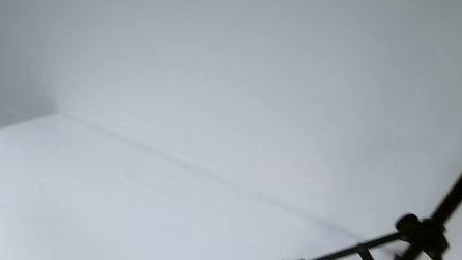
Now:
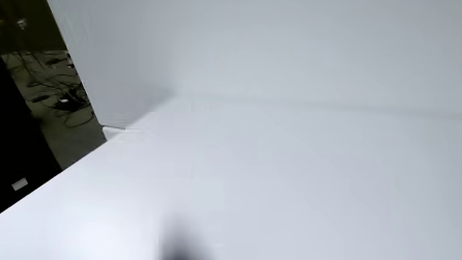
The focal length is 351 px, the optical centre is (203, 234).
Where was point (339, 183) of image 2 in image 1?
[186, 244]
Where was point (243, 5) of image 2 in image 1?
[138, 58]
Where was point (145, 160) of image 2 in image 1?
[2, 173]
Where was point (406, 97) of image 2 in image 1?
[255, 182]
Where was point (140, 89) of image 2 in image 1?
[20, 94]
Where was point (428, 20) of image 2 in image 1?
[279, 127]
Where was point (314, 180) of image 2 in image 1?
[166, 236]
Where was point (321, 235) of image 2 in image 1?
out of view
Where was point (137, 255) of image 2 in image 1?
out of view
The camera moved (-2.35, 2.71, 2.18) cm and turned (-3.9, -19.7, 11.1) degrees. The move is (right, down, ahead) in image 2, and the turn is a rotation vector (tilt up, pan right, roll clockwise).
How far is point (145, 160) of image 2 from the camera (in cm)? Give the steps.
In image 1: (2, 173)
Lens distortion: small
With the camera's turn undone = (2, 173) rotated by (3.9, 19.7, -11.1) degrees = (130, 182)
Shift in y = 182 - 160 = 22 px
Pixels from centre = 182 - 234 = -52 px
Depth = (focal length * move down - pixels from centre * move ahead) / shift = (351 * 2.71 - (-52) * 2.18) / 22 = (951.21 - (-113.36)) / 22 = 1064.57 / 22 = 48.4 cm
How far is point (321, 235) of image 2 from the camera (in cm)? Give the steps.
In image 1: out of view, so can't triangulate
Depth by eye: about 31.7 cm
